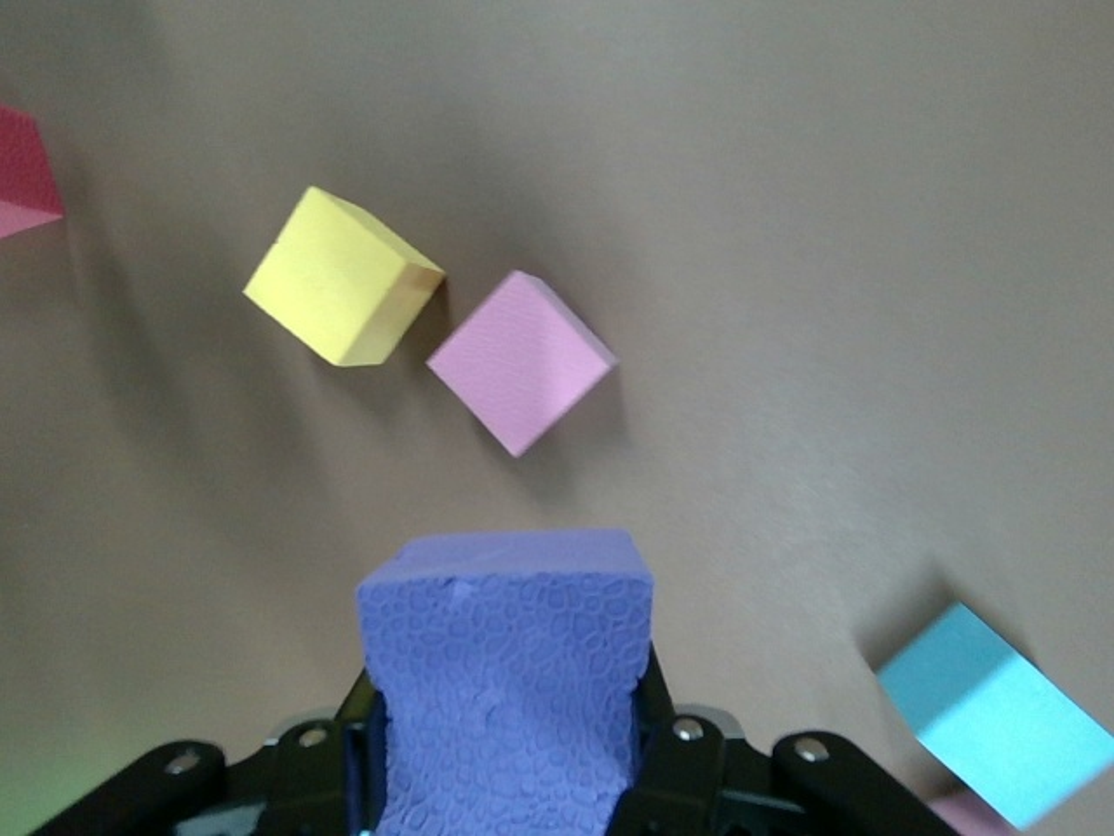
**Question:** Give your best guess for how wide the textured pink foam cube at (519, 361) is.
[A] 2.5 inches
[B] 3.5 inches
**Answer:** A

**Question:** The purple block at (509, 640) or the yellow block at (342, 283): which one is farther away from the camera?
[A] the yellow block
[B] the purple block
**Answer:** A

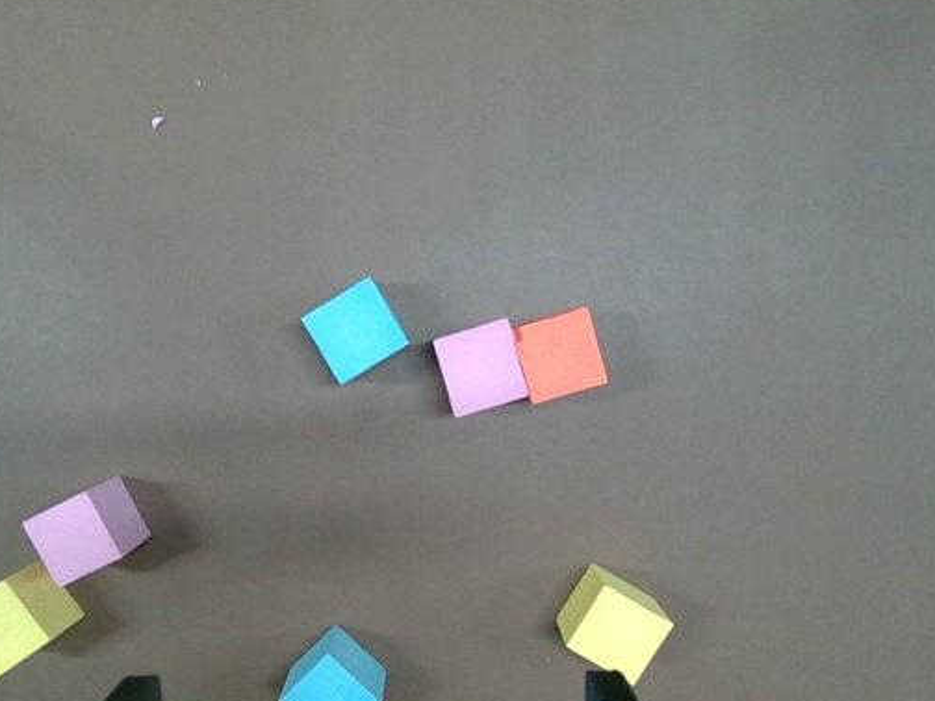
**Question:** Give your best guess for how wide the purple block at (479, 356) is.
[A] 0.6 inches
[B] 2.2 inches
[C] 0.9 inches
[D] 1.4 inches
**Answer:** B

